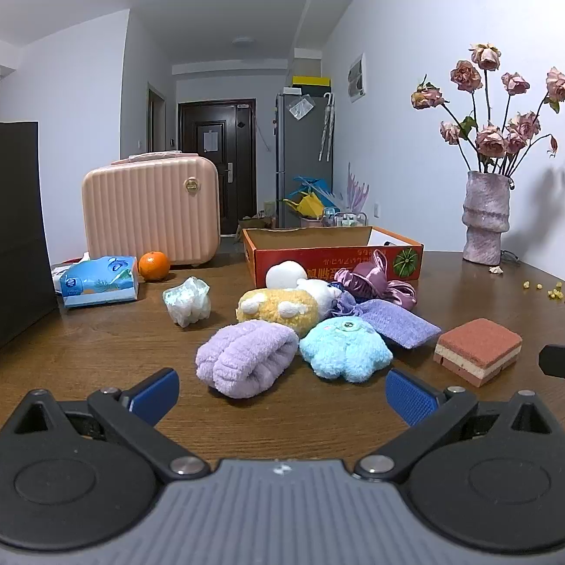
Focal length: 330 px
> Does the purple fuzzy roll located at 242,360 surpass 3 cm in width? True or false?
True.
